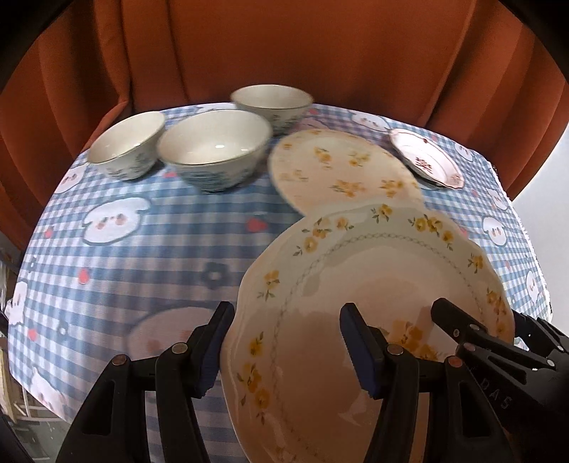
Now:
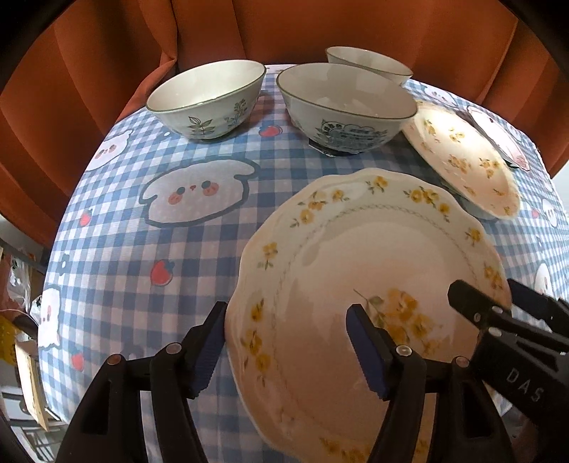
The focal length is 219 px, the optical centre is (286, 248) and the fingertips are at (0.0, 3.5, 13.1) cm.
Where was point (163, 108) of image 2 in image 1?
[96, 160]
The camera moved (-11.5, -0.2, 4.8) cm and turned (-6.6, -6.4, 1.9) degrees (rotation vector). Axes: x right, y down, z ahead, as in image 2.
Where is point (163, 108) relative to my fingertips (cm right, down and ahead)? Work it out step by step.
In image 1: (96, 160)
Lens distortion: too large to triangulate
Estimated depth ≈ 16.7 cm
Right of the camera ≈ -12.8 cm
Down from the camera ≈ -14.7 cm
From the fingertips = (right, down, depth) − fingertips = (-12.8, -14.7, 16.7) − (0.0, 3.5, 13.1) = (-12.8, -18.2, 3.6) cm
Is that point where the fingertips would close? no
